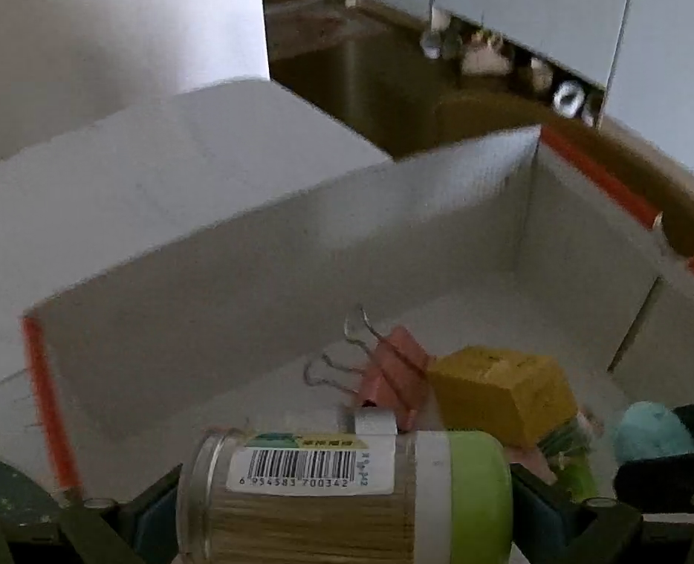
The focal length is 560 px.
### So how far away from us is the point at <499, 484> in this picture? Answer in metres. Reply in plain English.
From where the picture was taken, the point at <499, 484> is about 0.103 metres away.

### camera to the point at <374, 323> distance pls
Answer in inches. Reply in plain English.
Measured from the camera, the point at <374, 323> is 12.3 inches away.

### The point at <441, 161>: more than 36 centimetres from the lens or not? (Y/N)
N

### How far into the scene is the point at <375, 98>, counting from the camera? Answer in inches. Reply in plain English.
The distance from the camera to the point at <375, 98> is 78.7 inches.

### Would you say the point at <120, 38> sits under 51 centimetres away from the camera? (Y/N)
N

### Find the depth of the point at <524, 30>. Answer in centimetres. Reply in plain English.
The distance between the lens and the point at <524, 30> is 185.5 centimetres.

